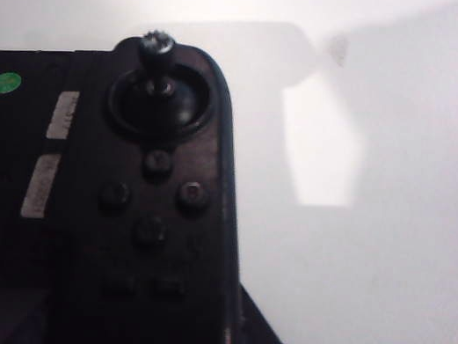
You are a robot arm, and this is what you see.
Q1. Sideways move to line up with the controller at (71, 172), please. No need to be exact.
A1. Roughly 2 cm left for the controller at (71, 172).

